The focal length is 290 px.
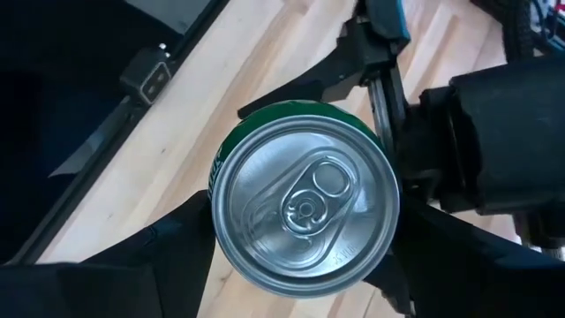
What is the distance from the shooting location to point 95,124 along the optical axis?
0.329 metres

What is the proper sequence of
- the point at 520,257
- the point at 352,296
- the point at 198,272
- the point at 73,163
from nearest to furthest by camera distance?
1. the point at 520,257
2. the point at 198,272
3. the point at 73,163
4. the point at 352,296

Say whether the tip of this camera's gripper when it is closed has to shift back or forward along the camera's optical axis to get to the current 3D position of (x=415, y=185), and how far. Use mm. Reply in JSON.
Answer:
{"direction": "forward", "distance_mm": 32}

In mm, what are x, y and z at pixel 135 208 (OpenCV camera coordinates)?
(-168, 57, 330)

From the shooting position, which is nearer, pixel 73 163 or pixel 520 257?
pixel 520 257

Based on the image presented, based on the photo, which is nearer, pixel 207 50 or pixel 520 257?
pixel 520 257

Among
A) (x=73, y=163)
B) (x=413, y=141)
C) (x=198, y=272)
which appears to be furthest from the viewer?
(x=73, y=163)

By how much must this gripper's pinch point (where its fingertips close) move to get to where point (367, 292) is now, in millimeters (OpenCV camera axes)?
(103, 155, 263)

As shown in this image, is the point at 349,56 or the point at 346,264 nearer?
the point at 346,264

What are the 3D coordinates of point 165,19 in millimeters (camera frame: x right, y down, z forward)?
(-149, -180, 367)

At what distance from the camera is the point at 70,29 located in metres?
0.345

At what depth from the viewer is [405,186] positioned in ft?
0.473

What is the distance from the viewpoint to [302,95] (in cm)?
15.7

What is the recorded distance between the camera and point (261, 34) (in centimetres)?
39.4

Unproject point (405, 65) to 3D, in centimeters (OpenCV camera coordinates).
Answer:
(19.1, -14.4, 43.7)

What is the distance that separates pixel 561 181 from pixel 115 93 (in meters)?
0.388

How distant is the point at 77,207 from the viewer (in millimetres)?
316

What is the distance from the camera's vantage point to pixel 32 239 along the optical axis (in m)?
0.297

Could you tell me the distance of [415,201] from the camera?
0.093 meters

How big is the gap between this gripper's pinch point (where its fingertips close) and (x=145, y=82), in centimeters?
26.2

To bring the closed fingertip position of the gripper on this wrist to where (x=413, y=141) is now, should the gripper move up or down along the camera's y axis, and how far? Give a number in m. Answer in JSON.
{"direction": "up", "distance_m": 0.027}

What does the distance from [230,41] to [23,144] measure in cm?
26.7

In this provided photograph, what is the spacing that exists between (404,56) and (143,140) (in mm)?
392

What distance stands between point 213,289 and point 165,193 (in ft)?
0.410

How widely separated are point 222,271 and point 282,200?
28.5 cm

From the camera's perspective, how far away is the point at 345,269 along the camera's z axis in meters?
0.092

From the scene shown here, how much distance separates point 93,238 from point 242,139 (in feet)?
1.037
